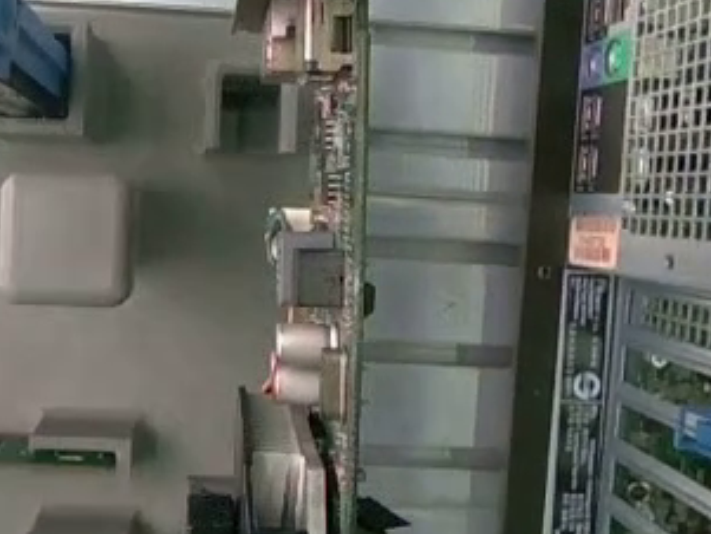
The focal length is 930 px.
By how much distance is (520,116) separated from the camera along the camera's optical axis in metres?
0.359

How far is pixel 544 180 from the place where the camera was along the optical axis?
0.346 m

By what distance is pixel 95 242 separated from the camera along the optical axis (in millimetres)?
196

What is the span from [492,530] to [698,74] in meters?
0.189

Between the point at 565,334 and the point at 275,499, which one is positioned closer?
the point at 275,499

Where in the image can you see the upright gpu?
[336,206]

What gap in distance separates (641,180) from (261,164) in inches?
5.13

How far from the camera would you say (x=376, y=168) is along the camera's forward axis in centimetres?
35.2

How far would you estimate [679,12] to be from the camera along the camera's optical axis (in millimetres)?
280

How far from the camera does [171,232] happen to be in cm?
33.7

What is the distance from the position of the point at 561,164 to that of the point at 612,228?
0.042 meters

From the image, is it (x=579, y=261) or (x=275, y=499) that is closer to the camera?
(x=275, y=499)

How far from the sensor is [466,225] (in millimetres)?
359

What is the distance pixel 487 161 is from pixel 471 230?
2.7cm

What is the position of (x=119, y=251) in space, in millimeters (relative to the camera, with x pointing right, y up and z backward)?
(-51, 3, -197)

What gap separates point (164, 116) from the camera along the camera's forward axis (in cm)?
33.4

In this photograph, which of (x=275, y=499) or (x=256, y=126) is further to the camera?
(x=256, y=126)

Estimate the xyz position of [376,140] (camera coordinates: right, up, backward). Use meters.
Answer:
(0.007, 0.047, -0.351)
